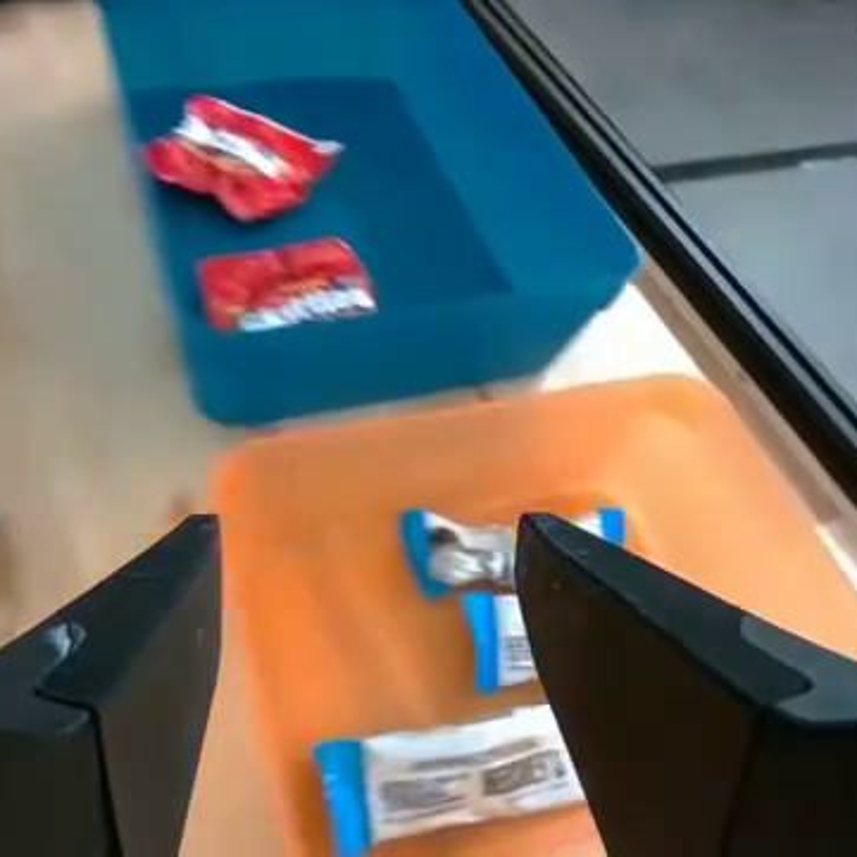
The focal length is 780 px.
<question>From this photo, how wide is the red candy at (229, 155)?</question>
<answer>Around 8 cm, I'd say.</answer>
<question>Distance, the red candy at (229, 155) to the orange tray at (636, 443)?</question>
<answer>~23 cm</answer>
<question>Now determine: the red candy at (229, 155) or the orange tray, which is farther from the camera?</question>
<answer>I'd go with the red candy.</answer>
